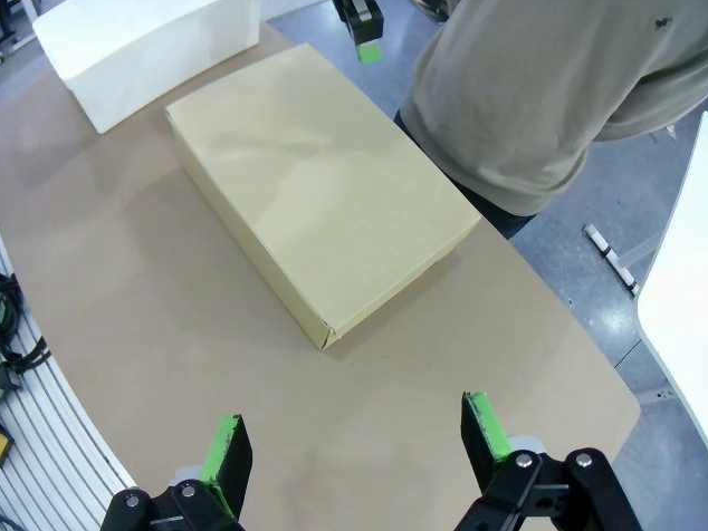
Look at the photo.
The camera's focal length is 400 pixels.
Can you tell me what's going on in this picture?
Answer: Black robot grippers with green tips reach over a brown tabletop with a closed tan box on it, while a person in a greyish-beige top stands beside the table.
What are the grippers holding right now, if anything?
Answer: Nothing, they're empty.
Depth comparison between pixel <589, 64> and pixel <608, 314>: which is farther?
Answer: Pixel <608, 314>
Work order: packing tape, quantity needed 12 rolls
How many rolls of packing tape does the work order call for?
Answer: It calls for 12 rolls.
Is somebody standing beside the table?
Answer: Yes, someone is.
